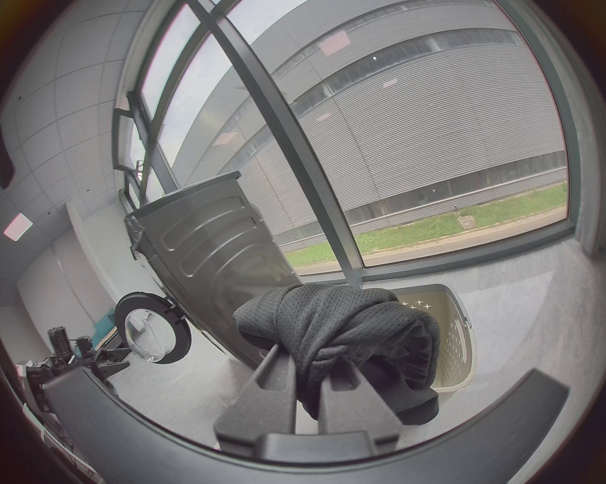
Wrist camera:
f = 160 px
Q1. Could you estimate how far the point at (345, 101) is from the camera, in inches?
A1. It's 22.1 inches away.

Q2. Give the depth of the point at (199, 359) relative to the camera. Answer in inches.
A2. Roughly 36.5 inches.

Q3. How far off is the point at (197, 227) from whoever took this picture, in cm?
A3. Approximately 40.7 centimeters.

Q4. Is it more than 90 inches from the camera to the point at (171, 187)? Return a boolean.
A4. false

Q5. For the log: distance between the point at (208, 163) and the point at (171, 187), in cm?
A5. The distance is about 72.1 centimeters.

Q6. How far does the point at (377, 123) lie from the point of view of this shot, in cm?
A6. It's 56.2 centimeters away.

